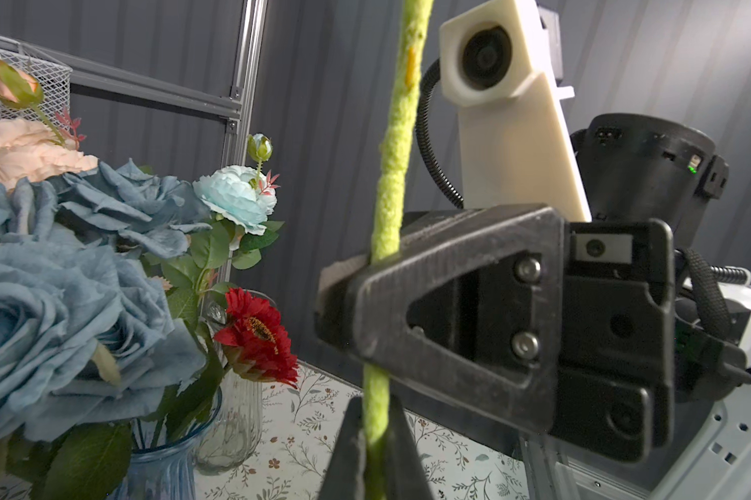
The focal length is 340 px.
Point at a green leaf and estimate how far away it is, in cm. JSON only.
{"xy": [91, 463], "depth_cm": 18.4}
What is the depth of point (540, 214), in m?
0.105
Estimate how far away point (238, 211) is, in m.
0.325
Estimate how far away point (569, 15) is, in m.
0.549
